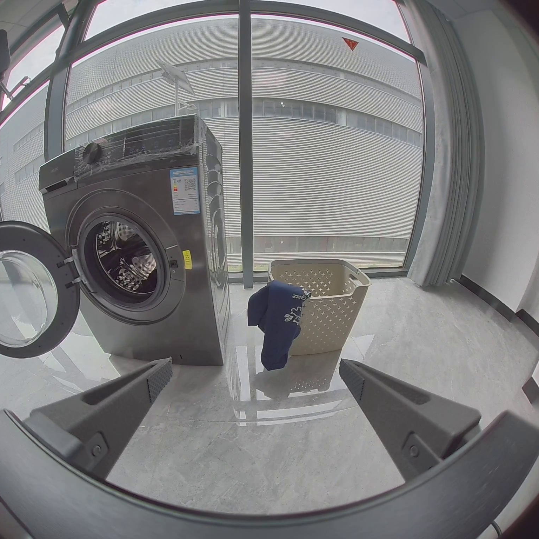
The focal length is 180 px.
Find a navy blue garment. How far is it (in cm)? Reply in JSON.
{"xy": [275, 307], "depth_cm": 57.5}
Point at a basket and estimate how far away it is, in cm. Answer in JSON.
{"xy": [338, 287], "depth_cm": 83.0}
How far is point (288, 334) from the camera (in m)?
0.580
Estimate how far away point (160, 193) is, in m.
0.395
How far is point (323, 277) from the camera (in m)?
0.834
